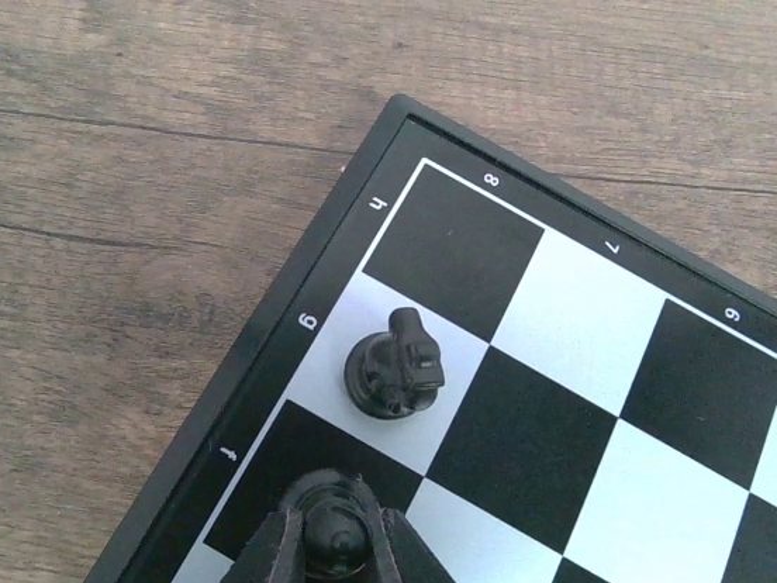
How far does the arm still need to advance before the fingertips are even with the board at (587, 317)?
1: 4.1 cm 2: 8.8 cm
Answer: 1
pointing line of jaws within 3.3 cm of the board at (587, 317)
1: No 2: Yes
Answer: 1
